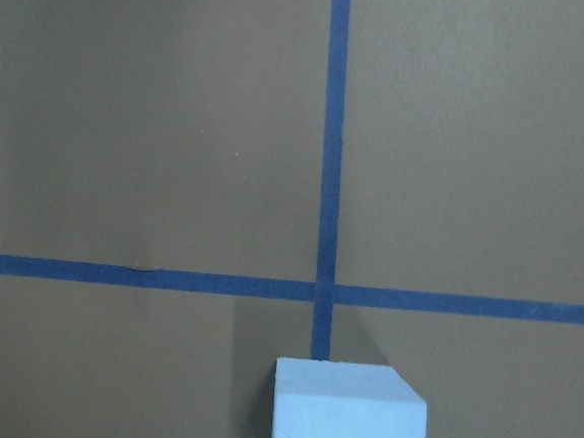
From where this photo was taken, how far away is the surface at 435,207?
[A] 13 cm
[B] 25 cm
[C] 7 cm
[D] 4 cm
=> [B] 25 cm
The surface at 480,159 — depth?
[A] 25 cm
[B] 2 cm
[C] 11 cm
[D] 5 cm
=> [A] 25 cm
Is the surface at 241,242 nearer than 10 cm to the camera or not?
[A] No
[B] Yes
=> [A] No
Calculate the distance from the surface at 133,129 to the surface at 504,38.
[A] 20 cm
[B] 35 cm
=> [A] 20 cm
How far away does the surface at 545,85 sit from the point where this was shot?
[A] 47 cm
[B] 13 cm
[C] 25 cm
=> [C] 25 cm
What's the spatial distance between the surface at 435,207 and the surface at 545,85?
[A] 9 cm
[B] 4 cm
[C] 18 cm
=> [A] 9 cm
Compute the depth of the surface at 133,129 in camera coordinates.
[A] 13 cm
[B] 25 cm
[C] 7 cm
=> [B] 25 cm
